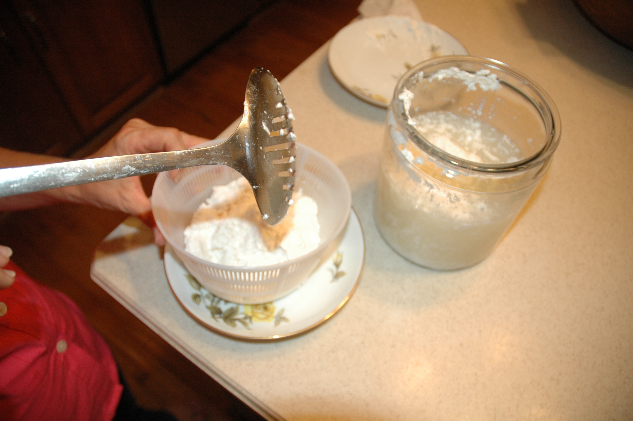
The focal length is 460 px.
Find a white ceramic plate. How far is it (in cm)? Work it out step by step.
Position in the image: (280, 309)
Edges: (187, 311), (358, 279)
Apparent span = sqrt((358 - 187)^2 + (311 - 279)^2) = 174 px
Physical span: about 14.8 cm
Distance from the camera = focal length * physical span / apparent span = 460 * 14.8 / 174 = 39.1 cm
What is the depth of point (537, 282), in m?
0.427
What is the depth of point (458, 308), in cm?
40.8
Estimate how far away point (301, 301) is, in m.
0.395
